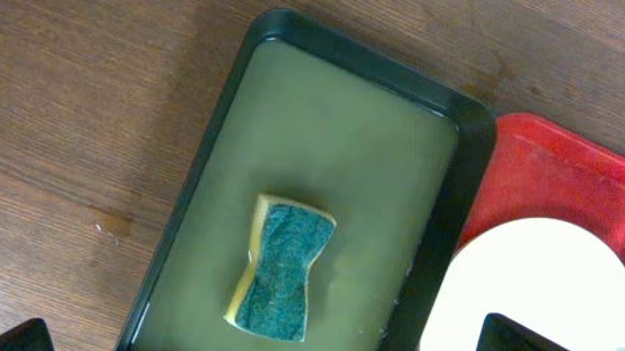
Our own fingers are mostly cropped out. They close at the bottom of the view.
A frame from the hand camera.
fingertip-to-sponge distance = 7.7 in
